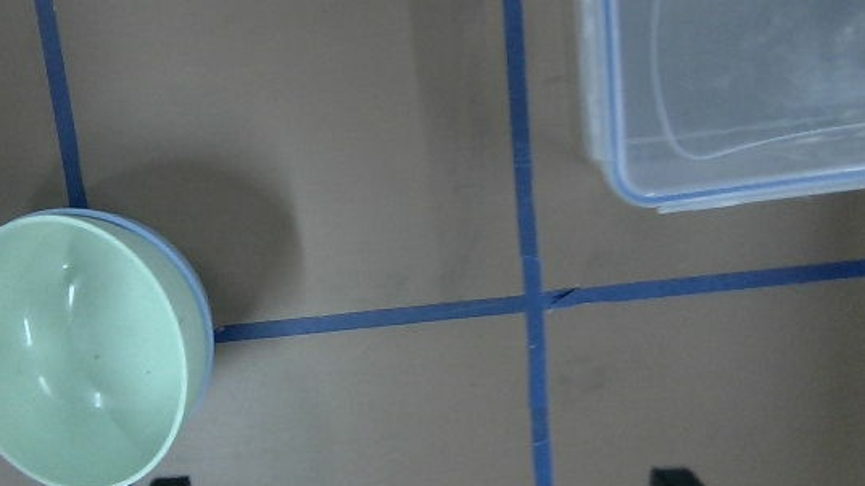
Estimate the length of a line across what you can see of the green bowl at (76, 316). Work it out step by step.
True size ≈ 13.7 cm
Opposite edges: (3, 455), (144, 228)
Size in pixels = √((144 - 3)² + (455 - 228)²) = 267 px
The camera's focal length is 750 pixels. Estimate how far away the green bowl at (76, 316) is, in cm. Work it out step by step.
Depth = focal length · true size / size in pixels = 750 · 13.7 / 267 = 38.5 cm
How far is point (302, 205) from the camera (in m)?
0.407
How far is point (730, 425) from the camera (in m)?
0.421
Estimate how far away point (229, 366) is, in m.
0.427
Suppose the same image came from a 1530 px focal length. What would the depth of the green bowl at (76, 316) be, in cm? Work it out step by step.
Depth = focal length · true size / size in pixels = 1530 · 13.7 / 267 = 78.5 cm
